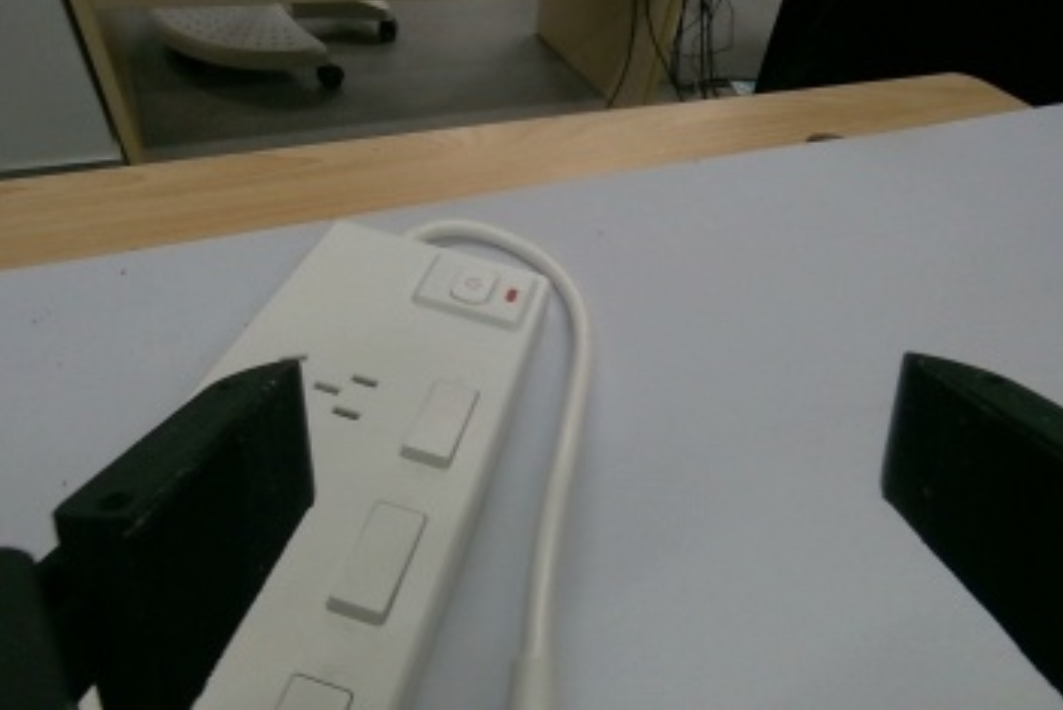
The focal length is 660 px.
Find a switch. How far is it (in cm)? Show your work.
Position in the image: (366, 590)
Endpoints: (354, 616), (397, 510)
Apparent size = √((397 - 354)² + (616 - 510)²) = 114 px
Physical size ≈ 2.7 cm
Distance from the camera = focal length · physical size / apparent size = 660 · 2.7 / 114 = 15.6 cm
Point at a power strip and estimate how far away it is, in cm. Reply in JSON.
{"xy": [406, 318], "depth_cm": 21.6}
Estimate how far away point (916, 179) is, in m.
0.382
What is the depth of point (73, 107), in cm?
113.0
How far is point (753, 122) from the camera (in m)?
0.453
